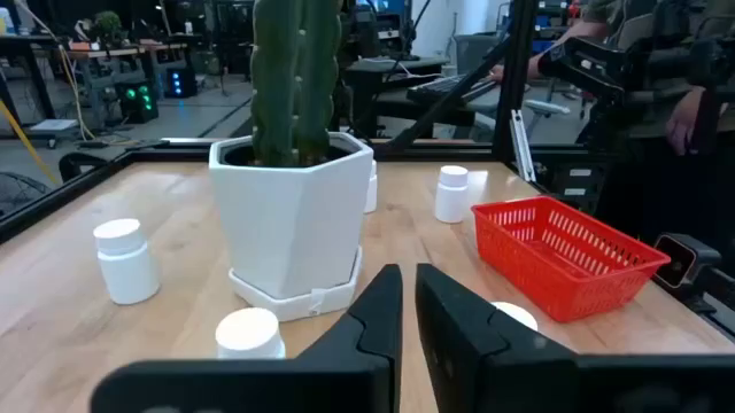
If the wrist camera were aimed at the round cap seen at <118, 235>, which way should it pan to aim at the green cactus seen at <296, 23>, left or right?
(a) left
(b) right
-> (b) right
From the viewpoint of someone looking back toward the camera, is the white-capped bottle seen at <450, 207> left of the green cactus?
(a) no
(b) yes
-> (b) yes
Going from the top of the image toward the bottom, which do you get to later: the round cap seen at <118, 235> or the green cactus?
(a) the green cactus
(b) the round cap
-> (b) the round cap
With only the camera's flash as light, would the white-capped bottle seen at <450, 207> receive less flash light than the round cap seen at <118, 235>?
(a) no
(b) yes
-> (b) yes
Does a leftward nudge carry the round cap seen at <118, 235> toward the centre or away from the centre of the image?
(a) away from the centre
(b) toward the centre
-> (a) away from the centre
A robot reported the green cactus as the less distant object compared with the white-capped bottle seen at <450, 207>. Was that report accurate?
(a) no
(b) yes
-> (b) yes
